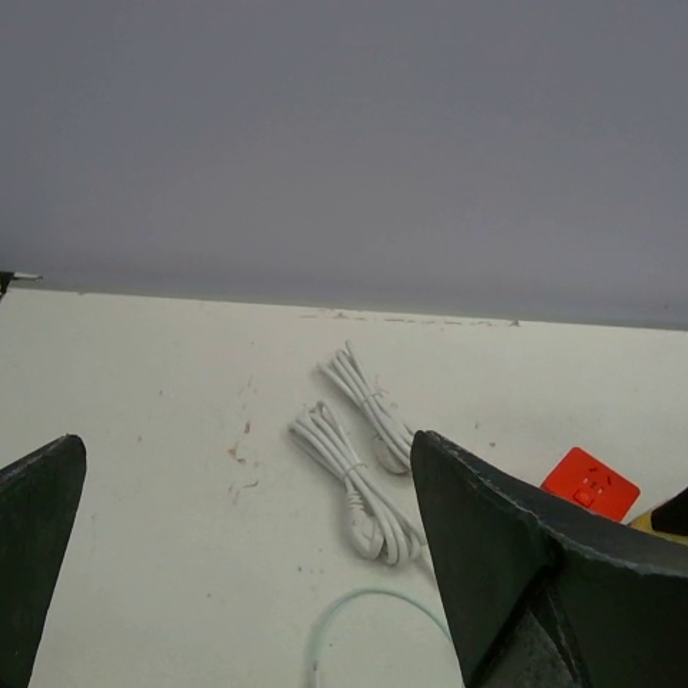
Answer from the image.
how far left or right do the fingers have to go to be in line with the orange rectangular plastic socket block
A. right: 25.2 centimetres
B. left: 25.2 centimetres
A
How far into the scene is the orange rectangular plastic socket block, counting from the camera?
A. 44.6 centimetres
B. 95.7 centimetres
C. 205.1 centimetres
A
